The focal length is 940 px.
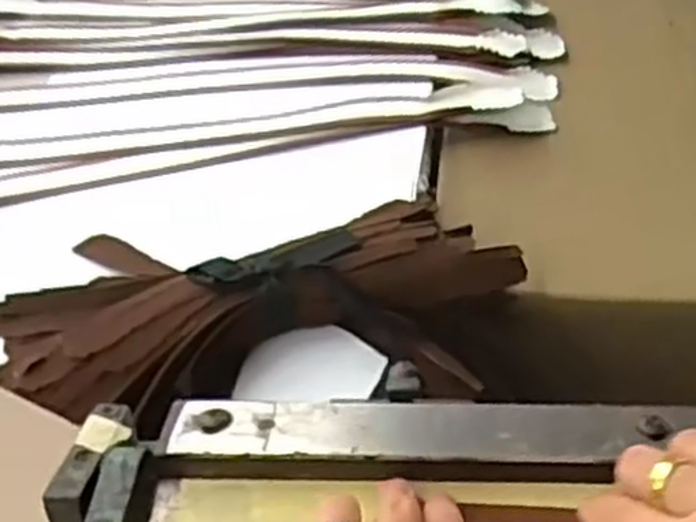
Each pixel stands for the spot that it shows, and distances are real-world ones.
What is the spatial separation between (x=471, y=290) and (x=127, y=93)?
1.316ft

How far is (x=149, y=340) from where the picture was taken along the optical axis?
56.9 cm

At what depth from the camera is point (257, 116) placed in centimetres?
82.7

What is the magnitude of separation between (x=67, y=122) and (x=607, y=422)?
0.587 meters

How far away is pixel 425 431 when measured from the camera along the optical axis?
391 mm

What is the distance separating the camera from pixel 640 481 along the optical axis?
315mm

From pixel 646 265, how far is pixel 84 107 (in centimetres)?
49.4

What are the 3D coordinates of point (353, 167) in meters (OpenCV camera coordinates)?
(0.004, -0.073, 0.738)

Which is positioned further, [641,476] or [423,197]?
[423,197]

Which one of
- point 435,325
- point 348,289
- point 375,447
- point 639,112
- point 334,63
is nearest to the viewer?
point 375,447

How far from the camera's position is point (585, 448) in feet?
1.234

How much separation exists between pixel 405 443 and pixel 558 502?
0.214 ft

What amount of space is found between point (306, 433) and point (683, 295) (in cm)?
36.4

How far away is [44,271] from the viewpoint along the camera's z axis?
0.676 metres

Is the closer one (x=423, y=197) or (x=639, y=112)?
(x=423, y=197)

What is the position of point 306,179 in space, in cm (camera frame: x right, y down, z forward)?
(-3.2, -6.3, 73.6)

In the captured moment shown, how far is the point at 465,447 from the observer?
15.12 inches

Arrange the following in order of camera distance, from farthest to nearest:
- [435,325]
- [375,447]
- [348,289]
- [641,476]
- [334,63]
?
[334,63] → [435,325] → [348,289] → [375,447] → [641,476]

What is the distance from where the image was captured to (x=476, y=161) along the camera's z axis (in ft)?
2.475

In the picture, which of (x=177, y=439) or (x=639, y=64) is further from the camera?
(x=639, y=64)

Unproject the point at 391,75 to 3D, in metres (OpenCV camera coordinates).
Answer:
(0.039, -0.164, 0.833)

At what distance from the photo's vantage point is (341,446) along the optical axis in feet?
1.249

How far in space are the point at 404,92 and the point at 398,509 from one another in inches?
21.13
